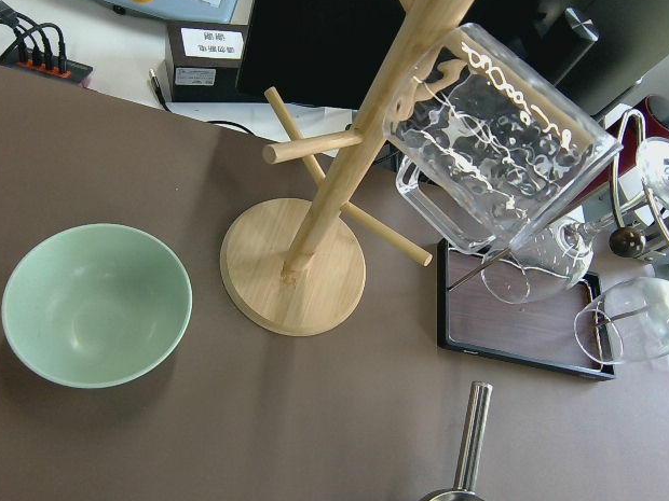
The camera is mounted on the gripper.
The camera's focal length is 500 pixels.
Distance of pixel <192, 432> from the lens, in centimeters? About 41.5 cm
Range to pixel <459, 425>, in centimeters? About 49.2 cm
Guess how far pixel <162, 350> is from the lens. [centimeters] About 38.9 cm
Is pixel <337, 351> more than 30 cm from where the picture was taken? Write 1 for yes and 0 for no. 1
